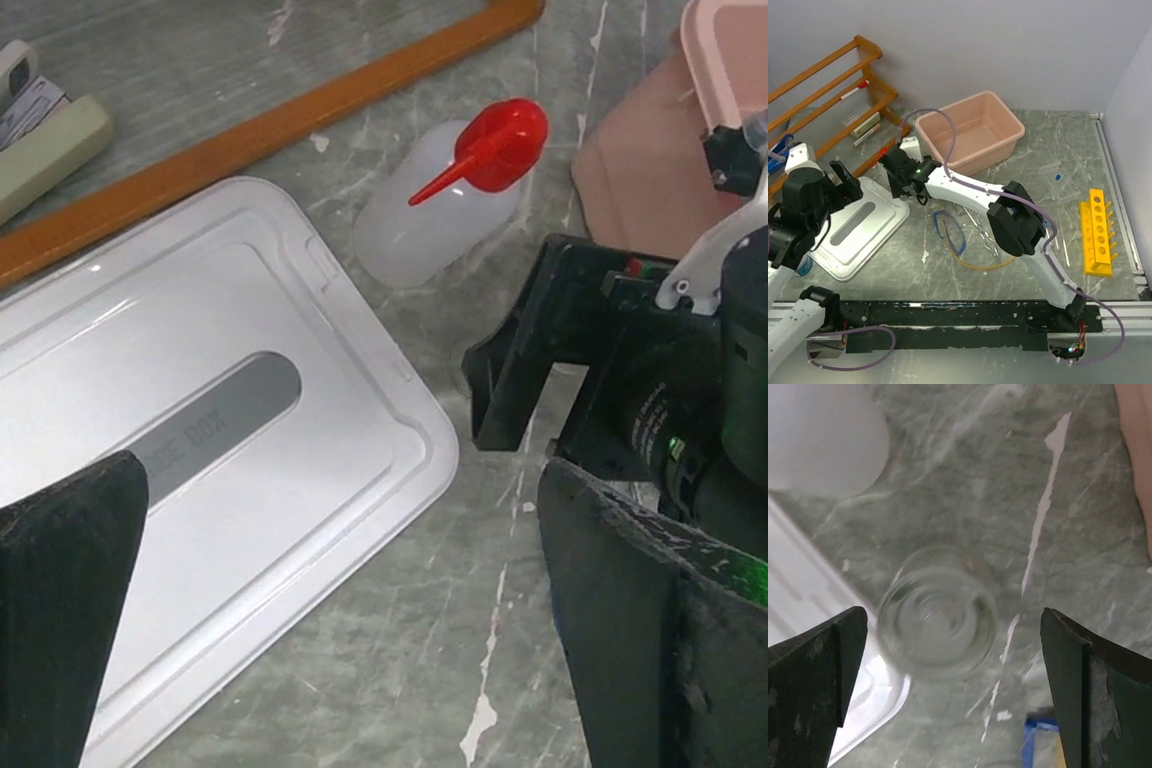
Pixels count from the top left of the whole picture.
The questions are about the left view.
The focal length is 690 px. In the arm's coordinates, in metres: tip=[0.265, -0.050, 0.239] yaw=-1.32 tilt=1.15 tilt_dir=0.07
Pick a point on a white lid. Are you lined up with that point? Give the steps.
White lid: pixel (107, 432)
Spot straight below the gripper: (191, 513)
Gap right in the picture ≈ -0.043 m
Gap up in the picture ≈ 0.038 m
Picture right, in the arm's axes = (cos(yaw), sin(yaw)) = (cos(-1.32), sin(-1.32)) = (0.248, -0.969)
Picture up, in the arm's axes = (-sin(yaw), cos(yaw)) = (0.969, 0.248)
Move = gap right × picture right + gap up × picture up = -0.043 × (0.248, -0.969) + 0.038 × (0.969, 0.248) = (0.026, 0.051) m
Target = tip + move = (0.265, -0.050) + (0.026, 0.051) = (0.291, 0.001) m
Distance to move = √(0.026² + 0.051²) = 0.057 m
Lined up (within 0.02 m)? 0.057 ≥ 0.02, so no
